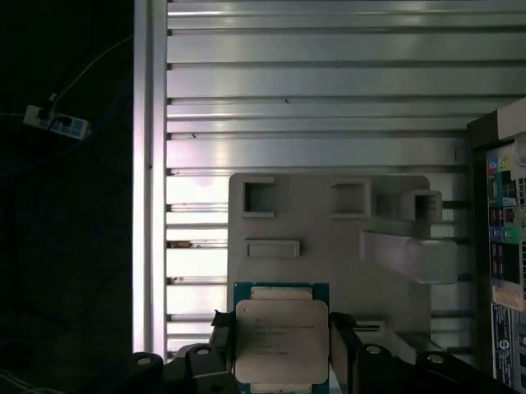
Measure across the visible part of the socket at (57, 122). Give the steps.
Real size: about 24.5 cm
Edges: (25, 113), (88, 131)
Apparent size = sqrt((88 - 25)^2 + (131 - 113)^2) = 66 px
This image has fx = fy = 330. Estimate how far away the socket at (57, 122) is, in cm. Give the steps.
Depth = focal length * real size / apparent size = 330 * 24.5 / 66 = 122.5 cm
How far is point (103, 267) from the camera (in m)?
1.16
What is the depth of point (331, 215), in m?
0.34
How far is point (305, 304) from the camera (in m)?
0.15
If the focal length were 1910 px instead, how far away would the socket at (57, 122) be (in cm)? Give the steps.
Depth = focal length * real size / apparent size = 1910 * 24.5 / 66 = 709.0 cm
